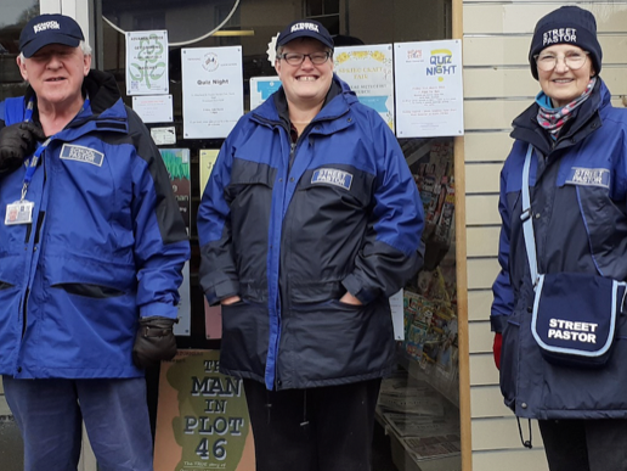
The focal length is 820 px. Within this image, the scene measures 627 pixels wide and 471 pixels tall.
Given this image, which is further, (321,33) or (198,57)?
(198,57)

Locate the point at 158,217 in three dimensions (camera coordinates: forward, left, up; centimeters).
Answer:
(297, 56, 7)

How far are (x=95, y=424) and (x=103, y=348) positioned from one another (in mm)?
295

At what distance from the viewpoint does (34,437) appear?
2.87 meters

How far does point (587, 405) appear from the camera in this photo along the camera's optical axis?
2556 mm

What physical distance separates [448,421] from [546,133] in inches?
61.7

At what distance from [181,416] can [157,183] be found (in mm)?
1338

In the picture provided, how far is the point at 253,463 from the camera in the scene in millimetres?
3800

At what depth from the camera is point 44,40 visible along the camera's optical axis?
114 inches

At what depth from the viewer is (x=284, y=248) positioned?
2880mm

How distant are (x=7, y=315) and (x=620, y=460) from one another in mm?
2061

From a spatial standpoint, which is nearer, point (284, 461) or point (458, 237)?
point (284, 461)

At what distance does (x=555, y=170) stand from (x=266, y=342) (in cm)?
115

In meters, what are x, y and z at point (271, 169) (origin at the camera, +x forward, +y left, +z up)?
(2.98, 0.15, 0.24)

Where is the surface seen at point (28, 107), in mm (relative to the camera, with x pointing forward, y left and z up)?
(3044, 1057, 473)

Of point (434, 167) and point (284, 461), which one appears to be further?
point (434, 167)

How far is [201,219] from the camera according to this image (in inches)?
123

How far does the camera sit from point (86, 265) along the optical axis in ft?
9.27

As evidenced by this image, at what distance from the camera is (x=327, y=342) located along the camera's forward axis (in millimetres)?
2828

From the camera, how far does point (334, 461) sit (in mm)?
2952

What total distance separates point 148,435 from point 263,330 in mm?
611
